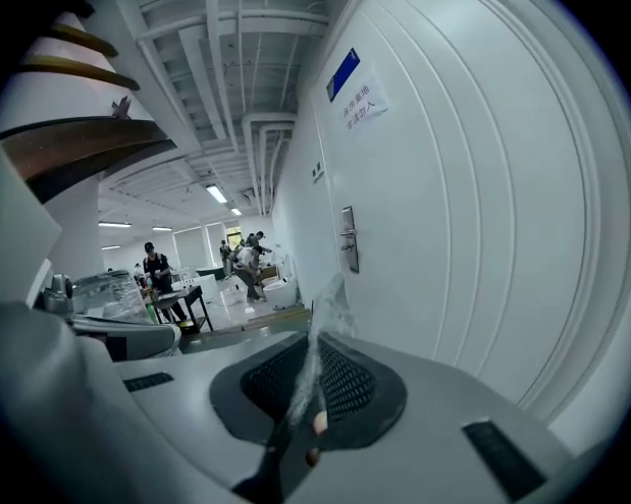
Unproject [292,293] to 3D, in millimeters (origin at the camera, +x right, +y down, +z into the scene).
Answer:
(-445, 795, 2846)

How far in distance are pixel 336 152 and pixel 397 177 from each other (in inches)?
16.36

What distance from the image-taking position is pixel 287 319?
6.593 ft

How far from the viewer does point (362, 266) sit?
0.724 metres

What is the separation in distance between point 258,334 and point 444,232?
191.8 centimetres

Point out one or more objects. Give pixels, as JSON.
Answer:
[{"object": "round collar", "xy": [317, 335]}]

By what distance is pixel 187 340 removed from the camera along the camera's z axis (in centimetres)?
145.7

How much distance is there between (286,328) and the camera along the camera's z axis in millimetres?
1697

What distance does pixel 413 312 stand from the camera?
1.537 feet

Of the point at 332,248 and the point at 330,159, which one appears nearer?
the point at 330,159

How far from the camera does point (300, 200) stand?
161.7cm

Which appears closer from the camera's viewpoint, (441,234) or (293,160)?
(441,234)

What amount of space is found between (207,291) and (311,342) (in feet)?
16.021

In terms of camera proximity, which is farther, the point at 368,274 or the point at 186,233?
the point at 186,233

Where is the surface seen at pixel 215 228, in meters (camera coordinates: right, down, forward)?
(-2.933, -0.708, 4.056)

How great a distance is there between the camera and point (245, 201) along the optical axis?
3.709 metres

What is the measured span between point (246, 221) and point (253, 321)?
2.949m

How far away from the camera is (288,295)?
2.814 m
